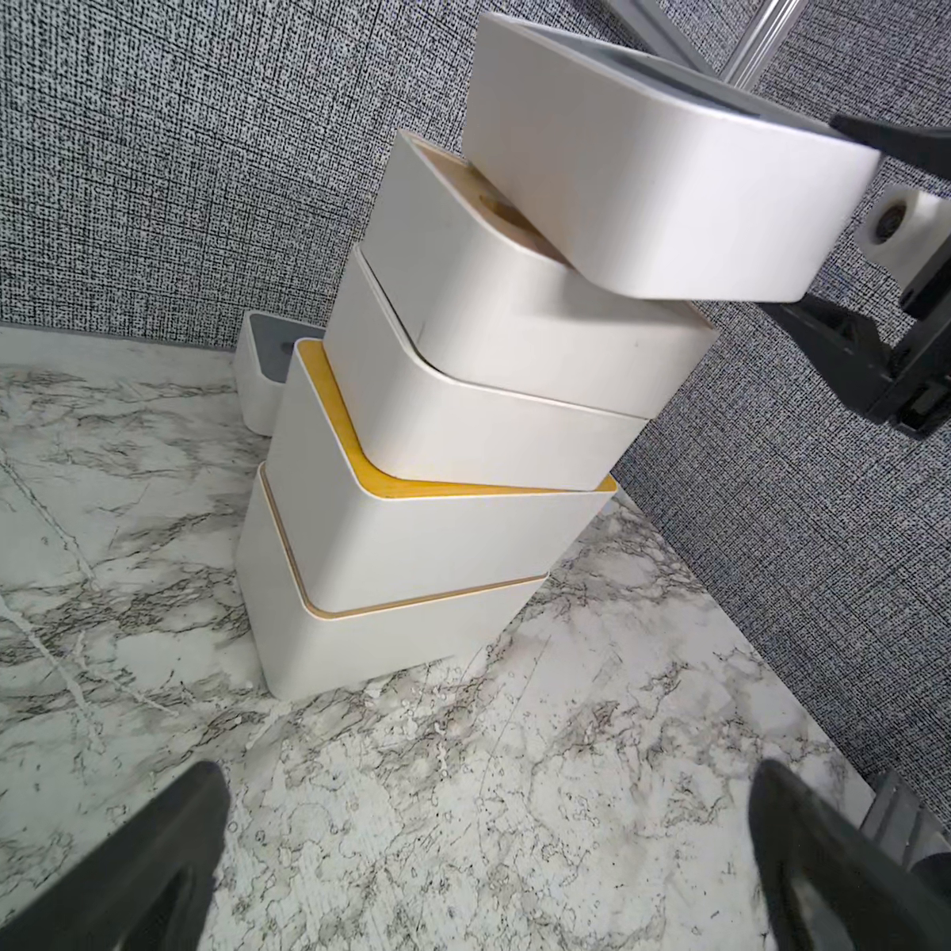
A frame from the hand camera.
[request] How much more must the gripper move forward for its fingers to be level with the bamboo-lidded white tissue box seen at [505, 318]? Roughly is fine. Say it as you would aloud.
[reply] Seventeen centimetres.
[request] The bamboo-lidded white tissue box seen at [505, 318] - right of the hand or not? Reply YES or NO.
[reply] YES.
